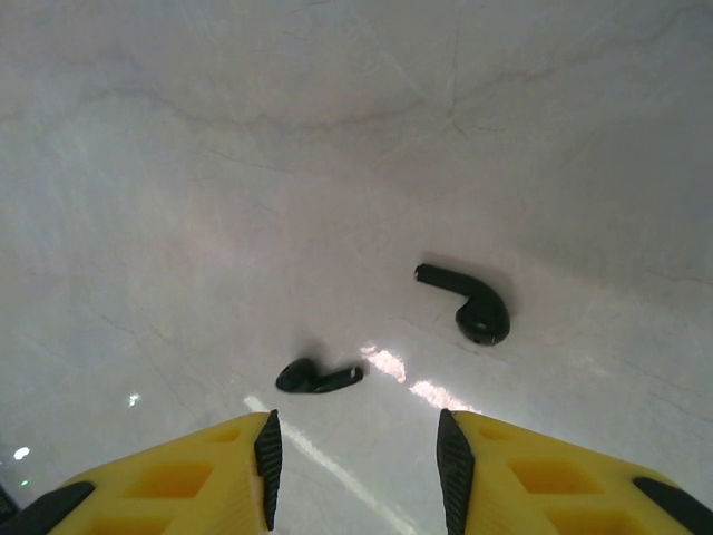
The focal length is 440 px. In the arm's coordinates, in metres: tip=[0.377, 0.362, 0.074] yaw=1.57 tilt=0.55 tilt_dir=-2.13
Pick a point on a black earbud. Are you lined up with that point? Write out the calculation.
Black earbud: at (481, 318)
Going straight down, the gripper lands at: (439, 347)
Gap right in the image ~ 0.015 m
Gap up in the image ~ 0.015 m
Image right, in the arm's axes = (cos(yaw), sin(yaw)) = (cos(1.57), sin(1.57)) = (0.001, 1.000)
Image up, in the arm's axes = (-sin(yaw), cos(yaw)) = (-1.000, 0.001)
Move = gap right * image right + gap up * image up = 0.015 * (0.001, 1.000) + 0.015 * (-1.000, 0.001) = (-0.015, 0.015) m
Goal = tip + move = (0.377, 0.362) + (-0.015, 0.015) = (0.362, 0.377) m
Length of the move = sqrt((-0.015)**2 + 0.015**2) = 0.021 m
Lined up (within 0.02 m)? 0.021 >= 0.02, so no
